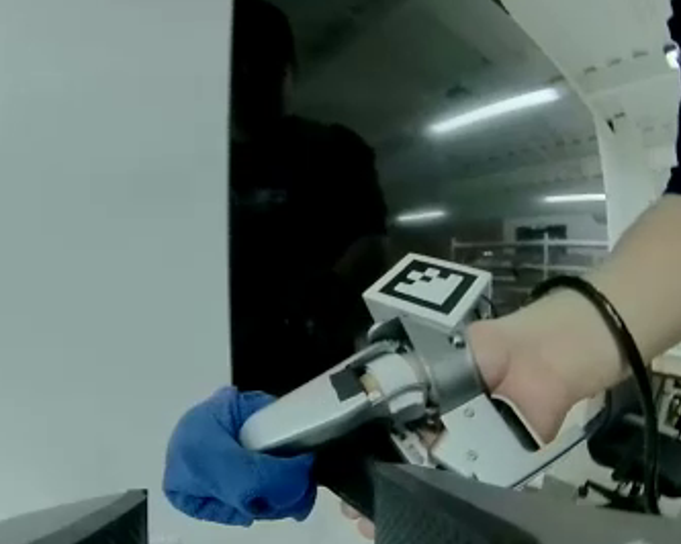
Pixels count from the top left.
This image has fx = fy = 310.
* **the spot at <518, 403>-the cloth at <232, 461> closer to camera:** cloth at <232, 461>
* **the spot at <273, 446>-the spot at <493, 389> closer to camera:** spot at <273, 446>
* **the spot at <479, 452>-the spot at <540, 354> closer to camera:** spot at <479, 452>
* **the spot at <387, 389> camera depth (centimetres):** 16.7
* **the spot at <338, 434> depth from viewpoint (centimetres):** 15.3
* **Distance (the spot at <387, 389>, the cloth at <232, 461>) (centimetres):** 9.4
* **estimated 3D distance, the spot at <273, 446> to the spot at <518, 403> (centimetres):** 15.1
